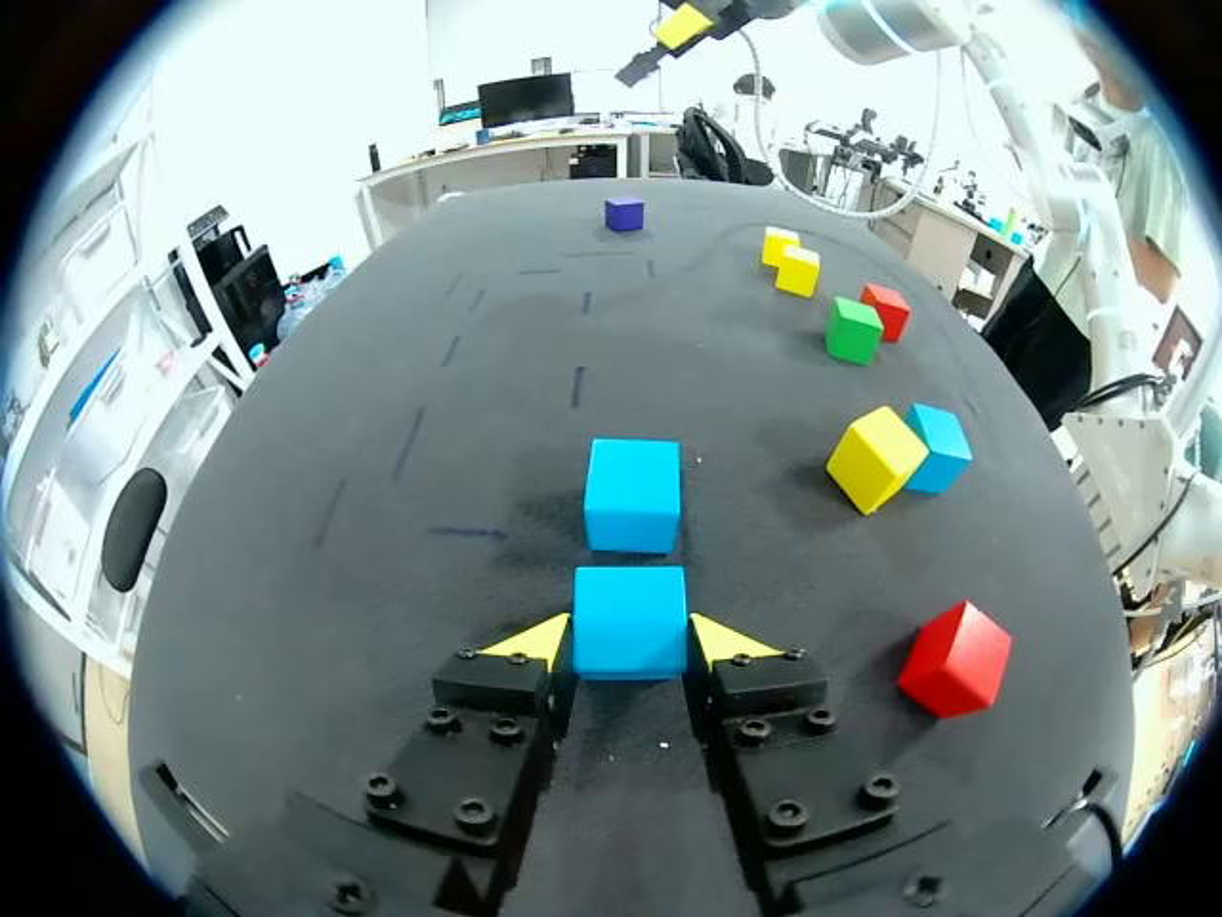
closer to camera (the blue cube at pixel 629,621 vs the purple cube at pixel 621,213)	the blue cube
